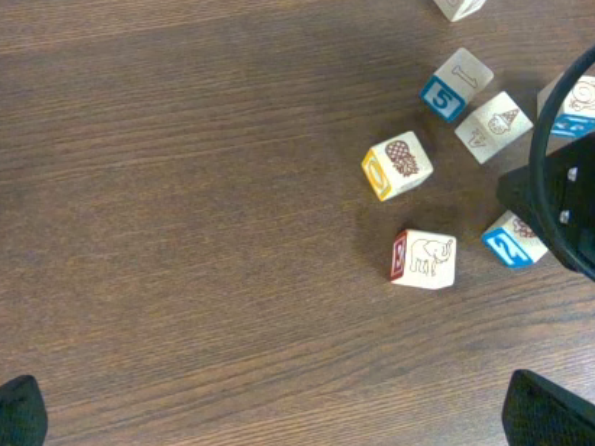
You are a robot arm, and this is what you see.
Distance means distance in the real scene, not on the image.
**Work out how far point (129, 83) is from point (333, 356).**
Approximately 23.3 cm.

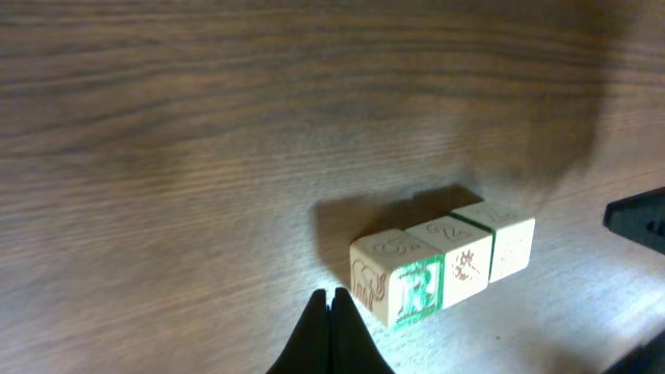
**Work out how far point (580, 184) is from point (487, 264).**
Approximately 13.8 cm.

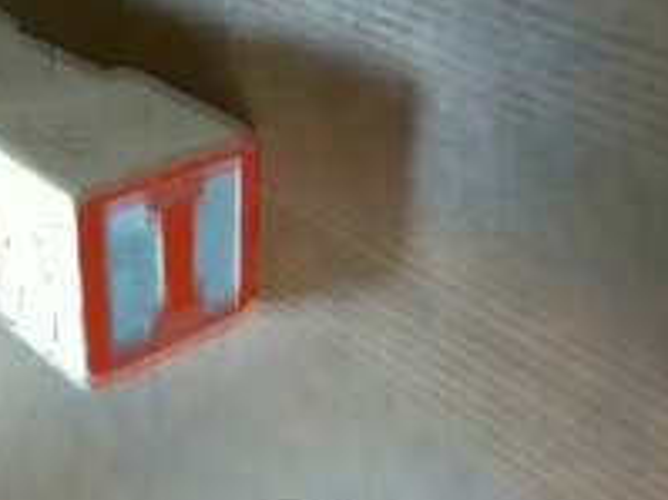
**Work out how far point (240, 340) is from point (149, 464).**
Approximately 4.9 cm.

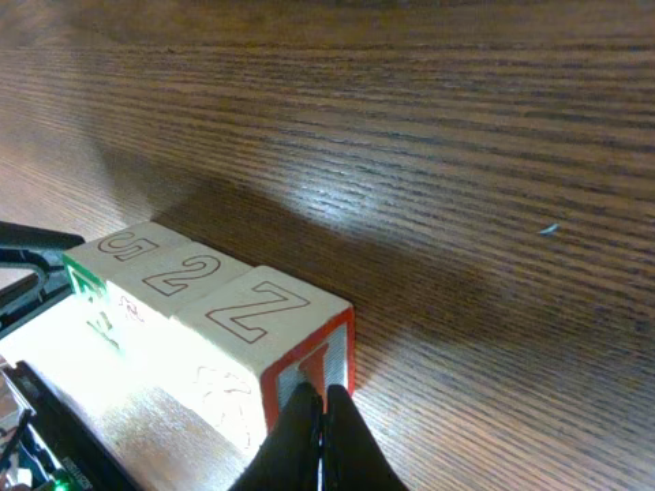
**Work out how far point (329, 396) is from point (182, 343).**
Approximately 3.5 cm.

